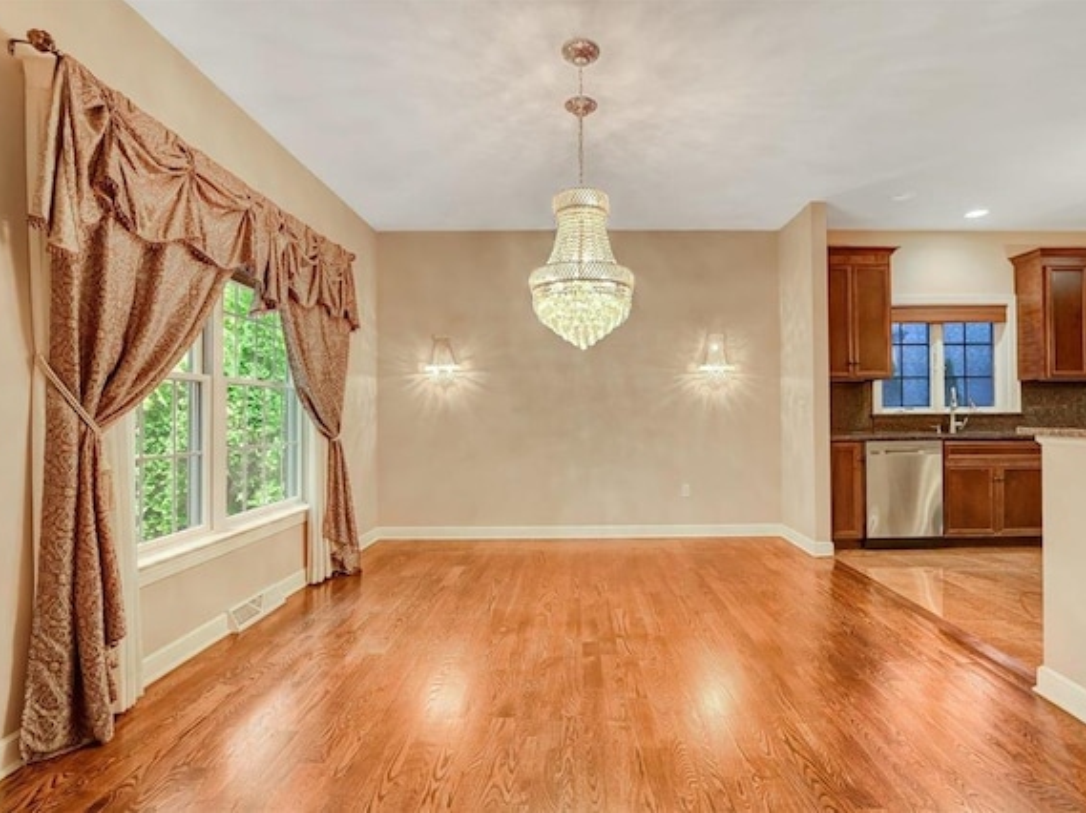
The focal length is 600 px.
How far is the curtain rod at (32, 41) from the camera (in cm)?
203.7
